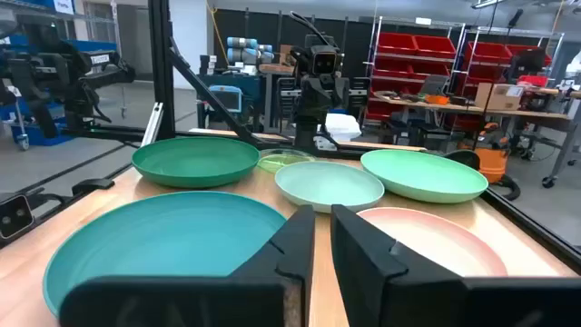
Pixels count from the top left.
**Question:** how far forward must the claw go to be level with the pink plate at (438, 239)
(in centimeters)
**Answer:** Approx. 26.4 cm

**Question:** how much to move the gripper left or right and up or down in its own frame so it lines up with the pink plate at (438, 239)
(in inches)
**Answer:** 8.0 in to the right; 7.6 in down

